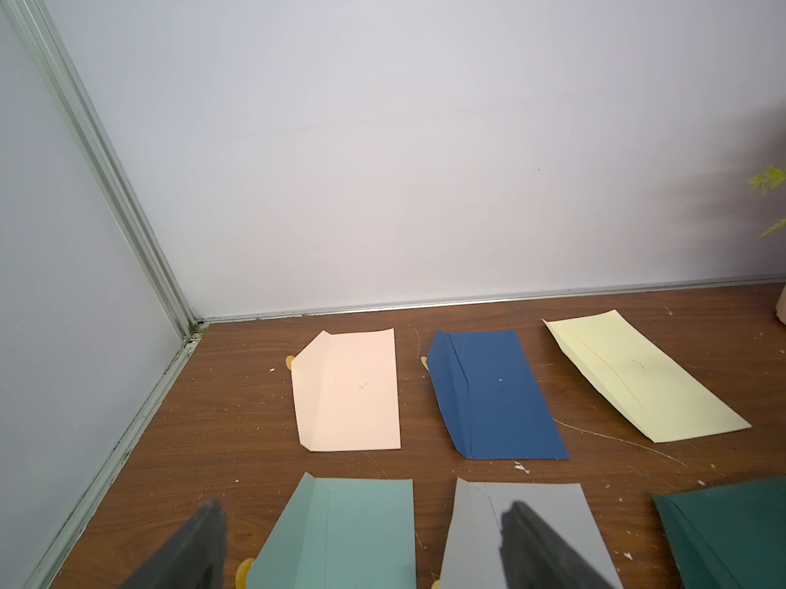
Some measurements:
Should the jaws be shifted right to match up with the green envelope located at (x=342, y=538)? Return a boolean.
False
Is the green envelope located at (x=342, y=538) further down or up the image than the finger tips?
Down
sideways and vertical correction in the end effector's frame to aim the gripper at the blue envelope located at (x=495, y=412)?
Right by 172 millimetres and down by 199 millimetres
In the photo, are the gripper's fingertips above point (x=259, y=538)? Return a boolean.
True
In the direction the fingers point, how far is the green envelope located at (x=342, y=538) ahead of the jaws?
138 millimetres
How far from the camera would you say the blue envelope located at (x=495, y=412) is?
420 millimetres
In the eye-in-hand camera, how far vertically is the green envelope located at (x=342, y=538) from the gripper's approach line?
Down by 238 millimetres
